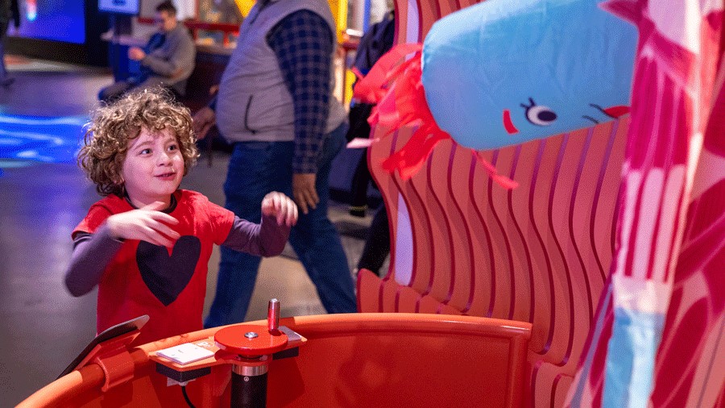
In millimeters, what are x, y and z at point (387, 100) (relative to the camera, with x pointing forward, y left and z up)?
(1085, -35, 142)

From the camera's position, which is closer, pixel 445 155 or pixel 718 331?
pixel 718 331

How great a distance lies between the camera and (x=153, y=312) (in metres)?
1.43

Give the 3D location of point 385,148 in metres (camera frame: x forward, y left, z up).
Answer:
(1.54, -0.04, 0.11)

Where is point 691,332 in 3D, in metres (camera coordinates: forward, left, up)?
(0.86, -0.36, -0.14)

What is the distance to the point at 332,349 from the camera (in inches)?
50.3

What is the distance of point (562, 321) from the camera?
54.0 inches

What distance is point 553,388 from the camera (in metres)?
1.32

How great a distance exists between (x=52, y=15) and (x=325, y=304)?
13.1 meters

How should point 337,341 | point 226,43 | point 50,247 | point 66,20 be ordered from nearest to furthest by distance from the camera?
point 337,341, point 50,247, point 226,43, point 66,20

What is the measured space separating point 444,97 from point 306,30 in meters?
1.22

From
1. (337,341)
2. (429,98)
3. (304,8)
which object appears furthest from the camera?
(304,8)

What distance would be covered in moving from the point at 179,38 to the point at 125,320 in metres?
5.01

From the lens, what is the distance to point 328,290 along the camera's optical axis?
2.50 m

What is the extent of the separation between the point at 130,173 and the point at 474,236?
0.65 metres

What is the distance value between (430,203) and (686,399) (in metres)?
0.72

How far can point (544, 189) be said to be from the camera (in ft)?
4.44

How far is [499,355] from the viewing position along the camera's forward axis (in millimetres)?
1342

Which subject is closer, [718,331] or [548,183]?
[718,331]

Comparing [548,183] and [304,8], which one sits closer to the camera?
[548,183]

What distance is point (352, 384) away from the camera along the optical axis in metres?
1.29

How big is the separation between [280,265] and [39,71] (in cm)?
964

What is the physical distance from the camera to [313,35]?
2.16 meters
